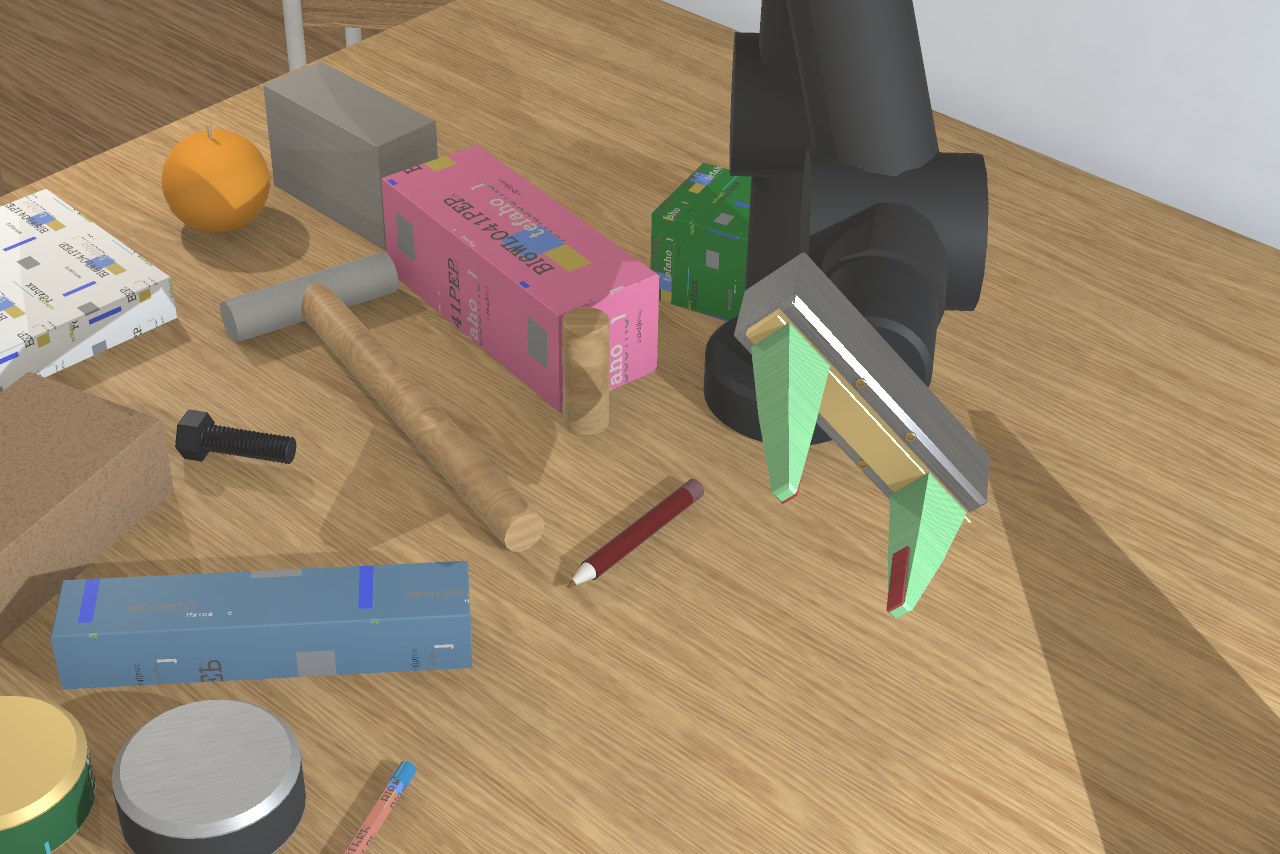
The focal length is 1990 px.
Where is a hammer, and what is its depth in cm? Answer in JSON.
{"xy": [386, 381], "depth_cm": 116.1}
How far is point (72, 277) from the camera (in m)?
1.23
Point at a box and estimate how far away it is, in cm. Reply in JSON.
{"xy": [516, 268], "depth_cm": 117.4}
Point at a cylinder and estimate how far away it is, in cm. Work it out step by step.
Position in the image: (586, 370)
Endpoints: (586, 307), (586, 435)
Size in the image = 435 - 307 = 128 px
Physical size ~ 7.8 cm
Distance from the camera = focal length * physical size / size in the image = 1990 * 7.8 / 128 = 121.3 cm
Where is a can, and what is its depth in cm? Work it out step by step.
Position in the image: (210, 781)
Endpoints: (112, 777), (303, 777)
Size in the image = 303 - 112 = 191 px
Physical size ~ 8.5 cm
Distance from the camera = focal length * physical size / size in the image = 1990 * 8.5 / 191 = 88.6 cm
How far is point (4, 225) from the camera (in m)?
1.28
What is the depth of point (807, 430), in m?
0.79
